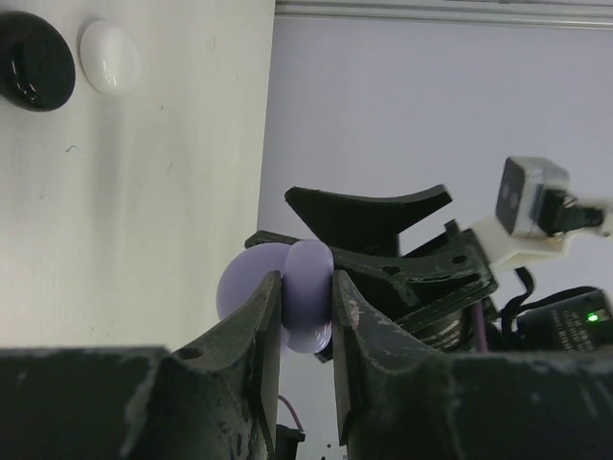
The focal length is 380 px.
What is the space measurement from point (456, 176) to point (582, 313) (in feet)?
1.92

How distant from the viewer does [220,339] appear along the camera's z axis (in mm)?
82

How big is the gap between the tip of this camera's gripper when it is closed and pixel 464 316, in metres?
0.13

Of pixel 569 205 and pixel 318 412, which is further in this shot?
pixel 318 412

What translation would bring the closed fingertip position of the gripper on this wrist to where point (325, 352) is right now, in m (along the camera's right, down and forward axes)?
(0.009, 0.050, 0.060)

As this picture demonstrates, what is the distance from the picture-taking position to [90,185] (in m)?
0.27

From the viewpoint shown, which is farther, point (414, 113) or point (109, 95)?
point (414, 113)

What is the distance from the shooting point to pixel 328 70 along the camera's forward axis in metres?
0.78

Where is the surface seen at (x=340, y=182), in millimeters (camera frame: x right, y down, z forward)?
(59, -99, 792)

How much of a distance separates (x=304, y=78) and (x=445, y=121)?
0.31 meters

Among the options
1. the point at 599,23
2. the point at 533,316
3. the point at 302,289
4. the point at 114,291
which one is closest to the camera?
the point at 302,289

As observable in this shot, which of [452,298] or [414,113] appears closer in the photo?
[452,298]

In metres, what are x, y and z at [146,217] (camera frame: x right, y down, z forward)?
(-0.154, -0.011, 0.345)

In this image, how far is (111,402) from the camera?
0.03m

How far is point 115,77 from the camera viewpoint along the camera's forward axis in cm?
25.6

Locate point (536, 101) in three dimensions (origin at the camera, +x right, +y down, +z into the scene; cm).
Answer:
(44.4, -25.4, 73.2)

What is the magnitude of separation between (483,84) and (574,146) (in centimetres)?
21.6

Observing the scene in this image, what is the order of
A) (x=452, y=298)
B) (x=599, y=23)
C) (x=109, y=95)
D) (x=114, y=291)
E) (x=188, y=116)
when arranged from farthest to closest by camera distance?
1. (x=599, y=23)
2. (x=188, y=116)
3. (x=114, y=291)
4. (x=109, y=95)
5. (x=452, y=298)

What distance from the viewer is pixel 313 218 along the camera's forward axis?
291 mm

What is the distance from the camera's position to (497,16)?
71.5cm

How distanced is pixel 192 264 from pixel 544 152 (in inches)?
27.49

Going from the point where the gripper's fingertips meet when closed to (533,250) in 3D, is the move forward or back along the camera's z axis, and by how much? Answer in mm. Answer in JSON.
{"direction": "forward", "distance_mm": 56}

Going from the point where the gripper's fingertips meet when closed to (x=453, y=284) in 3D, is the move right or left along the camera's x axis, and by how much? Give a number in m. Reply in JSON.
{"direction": "right", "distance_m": 0.070}

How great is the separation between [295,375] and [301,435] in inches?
12.89

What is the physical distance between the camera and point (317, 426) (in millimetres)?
835

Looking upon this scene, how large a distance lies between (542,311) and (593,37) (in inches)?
29.65

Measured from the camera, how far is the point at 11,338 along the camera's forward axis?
216mm
